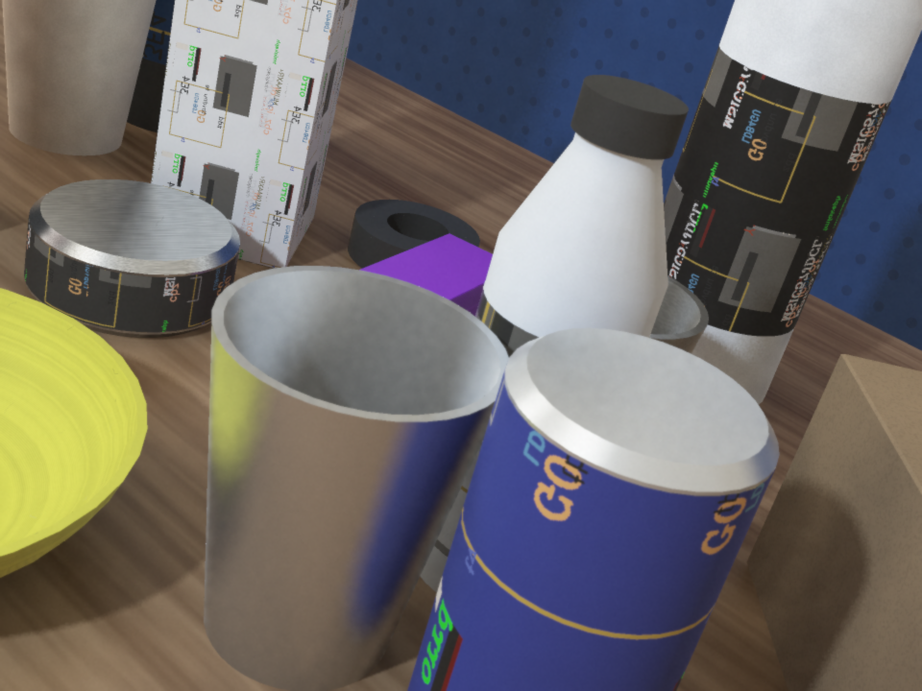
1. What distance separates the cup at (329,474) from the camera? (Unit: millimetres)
It's about 286 millimeters away.
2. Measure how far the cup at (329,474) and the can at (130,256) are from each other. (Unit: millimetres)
About 208 millimeters apart.
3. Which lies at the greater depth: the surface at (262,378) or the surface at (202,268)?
Farther: the surface at (202,268)
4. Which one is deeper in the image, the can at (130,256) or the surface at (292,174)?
The surface at (292,174) is more distant.
